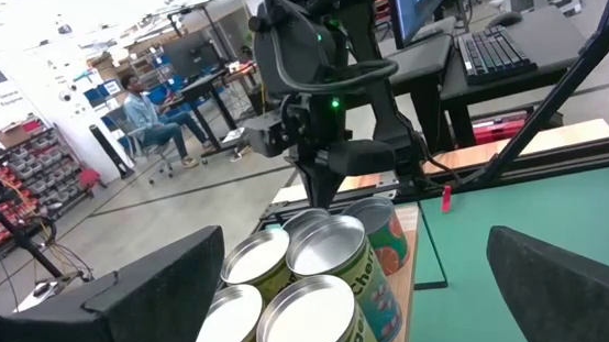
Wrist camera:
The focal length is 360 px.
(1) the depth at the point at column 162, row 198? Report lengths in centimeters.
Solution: 441.1cm
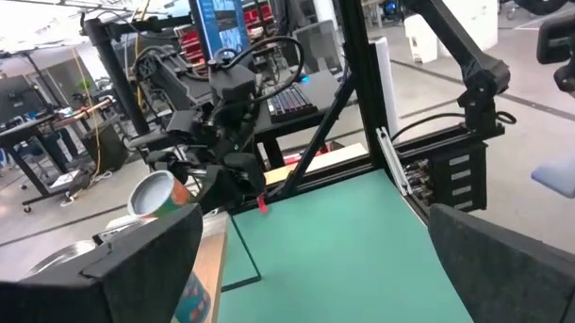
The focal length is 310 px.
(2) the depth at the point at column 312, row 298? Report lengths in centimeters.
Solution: 44.8cm
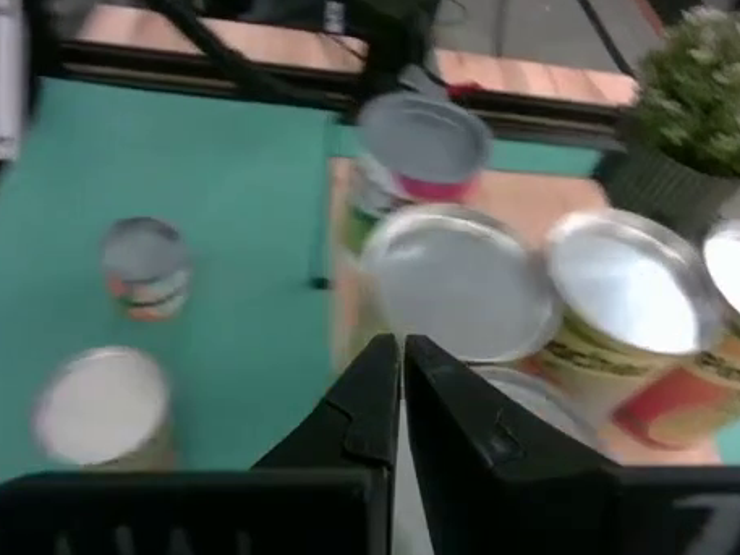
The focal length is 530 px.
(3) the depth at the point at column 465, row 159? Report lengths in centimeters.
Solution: 24.8cm
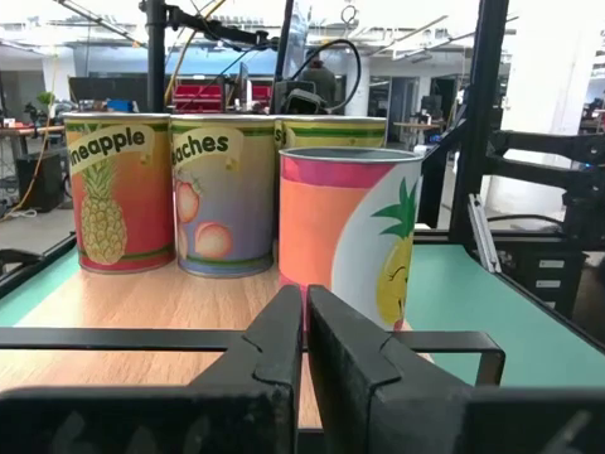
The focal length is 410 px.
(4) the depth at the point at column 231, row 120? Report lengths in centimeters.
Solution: 23.0cm
